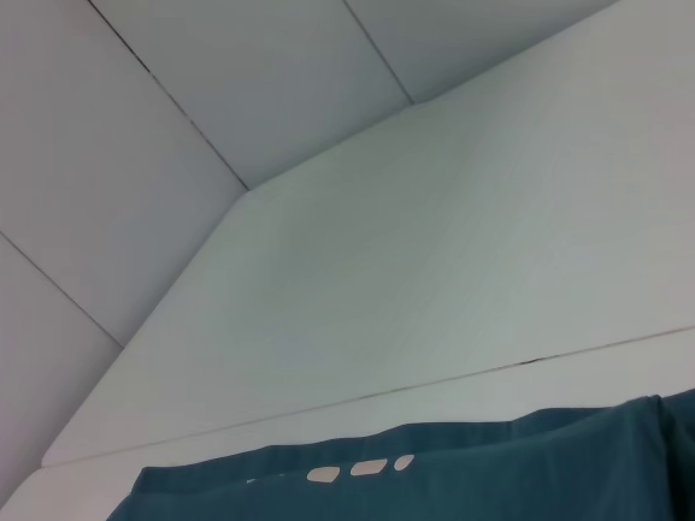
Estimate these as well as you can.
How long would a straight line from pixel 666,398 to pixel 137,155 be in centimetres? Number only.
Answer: 97.7
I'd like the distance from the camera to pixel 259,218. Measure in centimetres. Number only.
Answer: 113.4
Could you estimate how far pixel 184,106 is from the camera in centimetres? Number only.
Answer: 124.6
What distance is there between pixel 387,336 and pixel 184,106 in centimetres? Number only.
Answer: 77.3
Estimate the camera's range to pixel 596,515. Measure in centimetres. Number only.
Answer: 35.0
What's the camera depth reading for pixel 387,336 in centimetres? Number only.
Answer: 61.7
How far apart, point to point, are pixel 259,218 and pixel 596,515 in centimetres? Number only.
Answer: 84.6
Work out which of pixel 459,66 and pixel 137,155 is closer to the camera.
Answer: pixel 459,66
